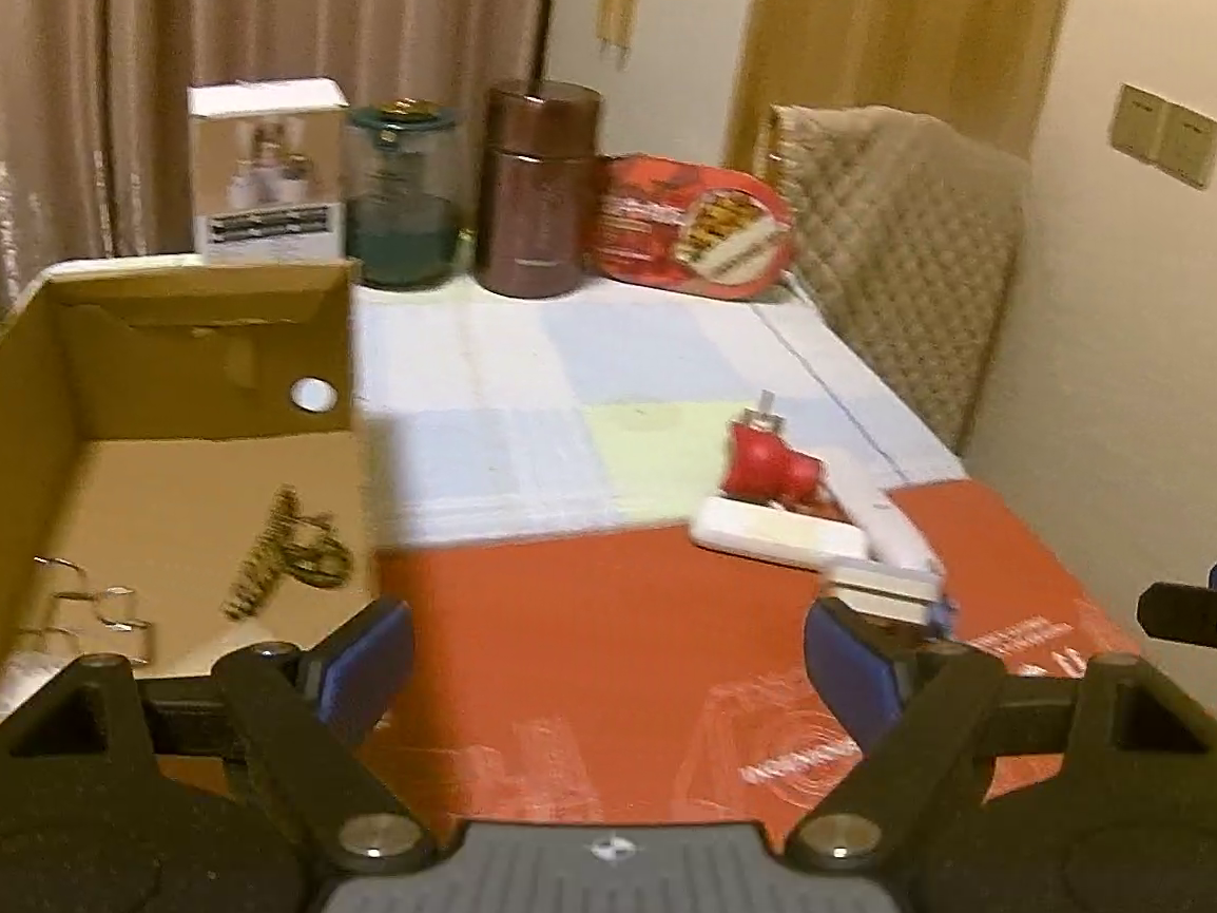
Operator: A helper must lay a rope straight from the camera to one object. Which requires the shortest rope, the teal jar or the leopard-print hair clip?
Robot: the leopard-print hair clip
Operator: Would the lens need a longer focus distance for the teal jar than for the leopard-print hair clip?
Robot: yes
Operator: The white carton located at (270, 187) lands on which side, right or left, if the image is flipped top-to-bottom?
Robot: left
Operator: If I poke the teal jar on its right side, will it slide toward the centre of the photo?
Robot: no
Operator: Suppose a toy car drives from the teal jar straight to the photo's right side. Does it have to cross the middle of the photo?
Robot: yes
Operator: If a crop box centered on the brown canister were slid until it was centered on the leopard-print hair clip, would it slide left or right?
Robot: left
